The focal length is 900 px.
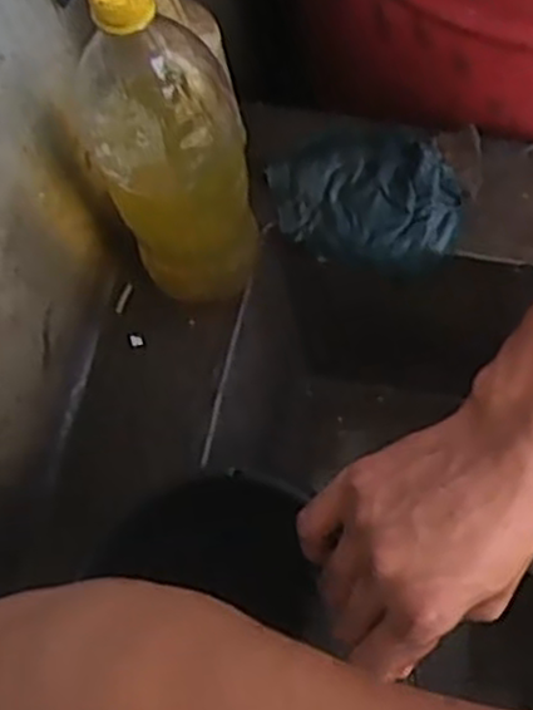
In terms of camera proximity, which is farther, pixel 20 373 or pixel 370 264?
pixel 370 264

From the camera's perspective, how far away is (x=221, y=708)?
166 millimetres

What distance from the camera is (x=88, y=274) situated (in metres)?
0.713

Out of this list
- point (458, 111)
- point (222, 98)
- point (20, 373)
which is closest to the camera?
point (222, 98)

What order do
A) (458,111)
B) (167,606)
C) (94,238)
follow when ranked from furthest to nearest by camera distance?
(458,111), (94,238), (167,606)

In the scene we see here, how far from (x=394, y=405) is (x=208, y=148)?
0.657m

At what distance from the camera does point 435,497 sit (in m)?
0.401

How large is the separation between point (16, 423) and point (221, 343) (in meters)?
0.179

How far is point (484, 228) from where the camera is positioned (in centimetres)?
73.1

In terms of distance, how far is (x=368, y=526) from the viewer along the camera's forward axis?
40.7 centimetres

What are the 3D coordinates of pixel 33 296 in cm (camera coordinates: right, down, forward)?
(-15.9, -4.1, 63.6)

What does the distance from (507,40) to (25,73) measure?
1.190ft

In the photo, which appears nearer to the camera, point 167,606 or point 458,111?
point 167,606

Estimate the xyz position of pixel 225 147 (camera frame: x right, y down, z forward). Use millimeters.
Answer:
(-25, -126, 540)

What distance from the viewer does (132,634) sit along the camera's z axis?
0.188 metres

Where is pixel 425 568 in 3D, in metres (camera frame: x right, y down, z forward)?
(0.069, 0.092, 0.389)

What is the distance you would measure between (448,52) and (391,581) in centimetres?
48.6

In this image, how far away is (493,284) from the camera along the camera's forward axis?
762mm

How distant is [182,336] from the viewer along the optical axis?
75.3 cm

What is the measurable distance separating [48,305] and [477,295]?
364 mm

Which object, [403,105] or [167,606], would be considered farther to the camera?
[403,105]

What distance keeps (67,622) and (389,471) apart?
0.780 ft

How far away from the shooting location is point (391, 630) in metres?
0.395
